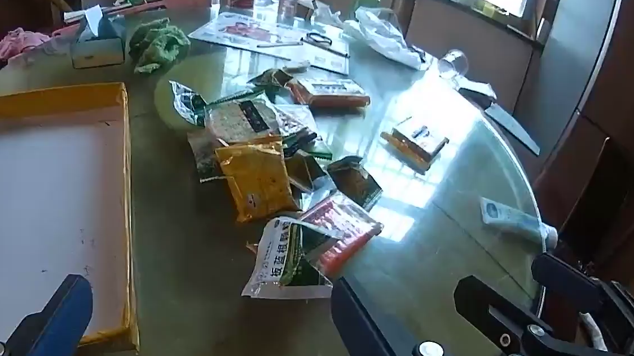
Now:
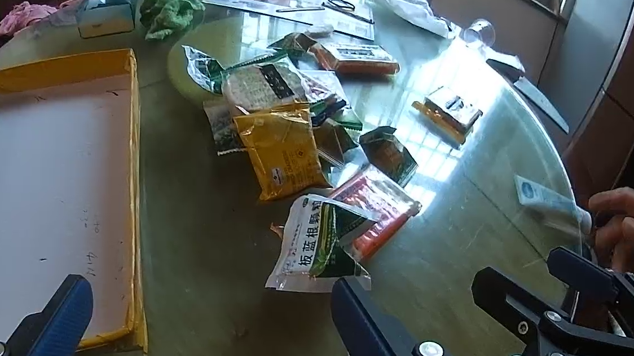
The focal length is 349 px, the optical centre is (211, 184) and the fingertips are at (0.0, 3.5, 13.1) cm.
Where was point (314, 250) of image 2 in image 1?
[283, 263]
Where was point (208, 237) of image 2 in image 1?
[191, 255]
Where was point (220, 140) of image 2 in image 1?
[203, 169]
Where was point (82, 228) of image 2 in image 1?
[79, 244]
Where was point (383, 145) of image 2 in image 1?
[350, 173]
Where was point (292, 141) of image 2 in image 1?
[266, 170]
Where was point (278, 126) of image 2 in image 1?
[254, 156]
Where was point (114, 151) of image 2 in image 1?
[107, 176]
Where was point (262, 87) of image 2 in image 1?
[240, 122]
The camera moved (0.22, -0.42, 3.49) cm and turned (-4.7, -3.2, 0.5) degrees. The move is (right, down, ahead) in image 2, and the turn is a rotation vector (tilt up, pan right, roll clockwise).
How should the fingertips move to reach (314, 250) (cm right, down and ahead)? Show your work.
Match in image 1: (283, 263)
Lens distortion: small
Corrected for the turn = (283, 263) rotated by (4.7, 3.2, -0.5) degrees = (303, 234)
Shift in y = 234 - 250 = -16 px
Pixels from centre = 234 - 184 = 50 px
Depth = (focal length · move down - pixels from centre · move ahead) / shift = (349 · (-0.42) - 50 · 3.49) / (-16) = (-146.58 - 174.5) / (-16) = -321.08 / (-16) = 20.1 cm
Right of the camera ≈ 6.2 cm
Down from the camera ≈ 4.0 cm
From the fingertips = (right, down, depth) - fingertips = (6.2, 4.0, 20.1) - (0.0, 3.5, 13.1) = (6.2, 0.5, 7.0) cm
Between the fingers? no
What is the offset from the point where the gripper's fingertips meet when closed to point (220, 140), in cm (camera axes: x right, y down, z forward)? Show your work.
Match in image 1: (203, 169)
Lens distortion: small
Corrected for the turn = (203, 169) rotated by (4.7, 3.2, -0.5) degrees = (222, 140)
Shift in x = 222 - 220 = 2 px, too small to triangulate
Estimated depth ≈ 28.8 cm
Right of the camera = (x - centre x) · depth / focal length = (220 - 211) · 28.8 / 349 = 0.7 cm
Down from the camera = (y - centre y) · depth / focal length = (140 - 184) · 28.8 / 349 = -3.6 cm
From the fingertips = (right, down, depth) - fingertips = (0.7, -3.6, 28.8) - (0.0, 3.5, 13.1) = (0.7, -7.1, 15.7) cm
Between the fingers? no
